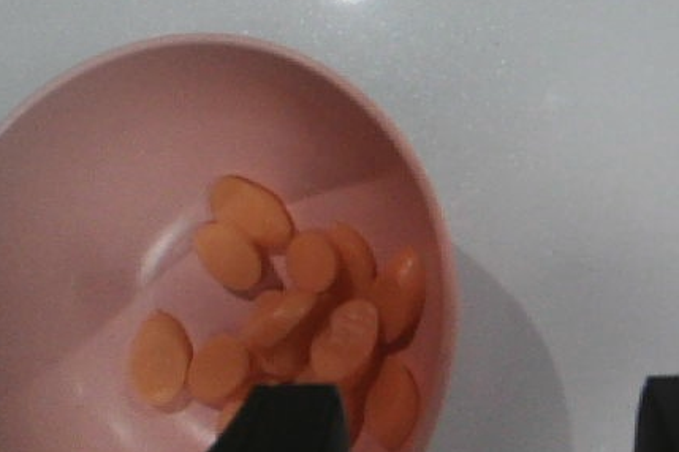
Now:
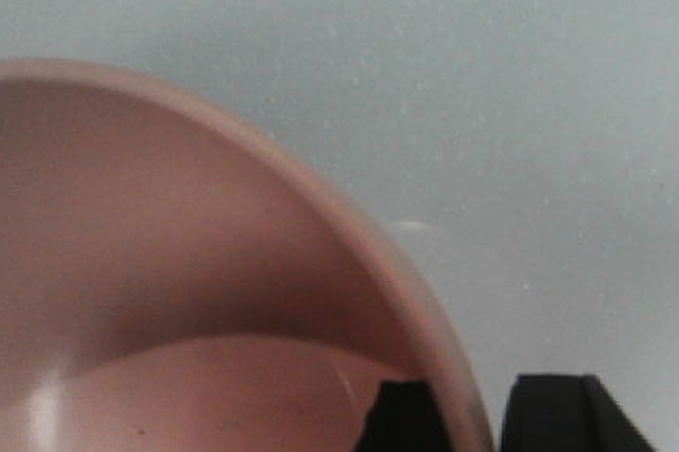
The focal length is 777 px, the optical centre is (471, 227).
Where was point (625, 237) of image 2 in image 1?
[479, 103]
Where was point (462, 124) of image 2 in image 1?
[325, 47]
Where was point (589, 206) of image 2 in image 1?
[444, 86]
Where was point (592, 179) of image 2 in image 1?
[441, 65]
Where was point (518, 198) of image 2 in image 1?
[384, 94]
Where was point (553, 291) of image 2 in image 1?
[430, 161]
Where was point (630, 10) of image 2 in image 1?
out of view
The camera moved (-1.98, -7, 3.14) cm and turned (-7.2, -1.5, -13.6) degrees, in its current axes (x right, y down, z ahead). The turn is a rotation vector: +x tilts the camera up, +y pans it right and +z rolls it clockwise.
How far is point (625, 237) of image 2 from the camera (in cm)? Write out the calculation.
Same point in image 1: (479, 103)
Lens distortion: small
With the camera's turn undone = (479, 103) rotated by (7.2, 1.5, 13.6) degrees = (541, 9)
Shift in y = 9 - 237 = -228 px
Pixels from centre = 9 - 227 = -218 px
Depth = (focal length × move down - pixels from centre × move ahead) / shift = (777 × (-7) - (-218) × 3.14) / (-228) = (-5439 - (-684.52)) / (-228) = -4754.48 / (-228) = 20.9 cm
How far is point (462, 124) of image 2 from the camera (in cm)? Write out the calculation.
Same point in image 1: (325, 47)
Lens distortion: small
With the camera's turn undone = (325, 47) rotated by (7.2, 1.5, 13.6) degrees = (400, -86)
Shift in y = -86 - 124 = -210 px
Pixels from centre = -86 - 227 = -313 px
Depth = (focal length × move down - pixels from centre × move ahead) / shift = (777 × (-7) - (-313) × 3.14) / (-210) = (-5439 - (-982.82)) / (-210) = -4456.18 / (-210) = 21.2 cm
